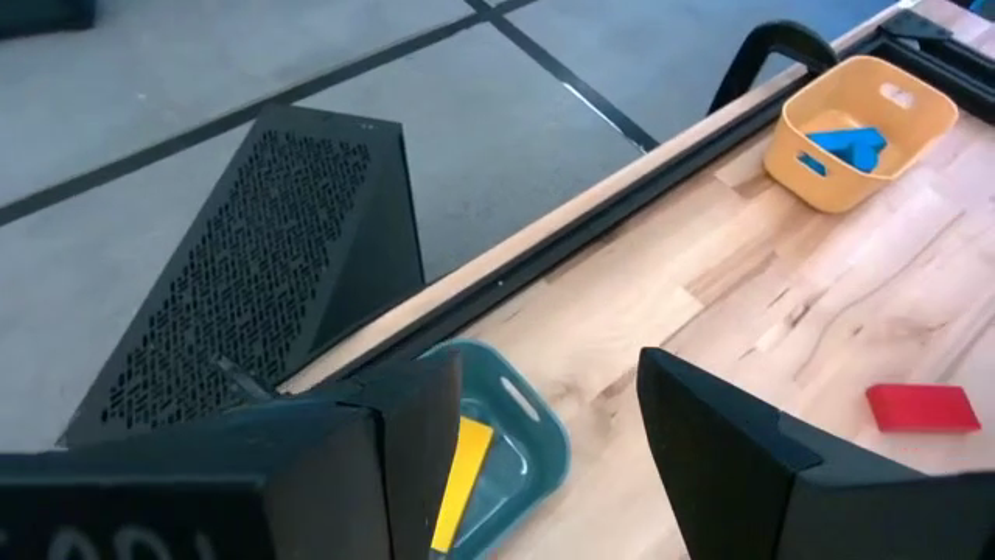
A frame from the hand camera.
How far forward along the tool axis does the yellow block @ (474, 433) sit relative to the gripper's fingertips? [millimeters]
That'd be 163 mm.
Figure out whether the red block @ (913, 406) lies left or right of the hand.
Hmm, right.
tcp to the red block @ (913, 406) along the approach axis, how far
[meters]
I'd say 0.200 m.
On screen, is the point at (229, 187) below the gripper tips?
No.
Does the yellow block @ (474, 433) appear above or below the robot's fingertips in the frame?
The yellow block @ (474, 433) appears below the robot's fingertips in the frame.
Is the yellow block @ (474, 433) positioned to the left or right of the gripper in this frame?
I'd say left.
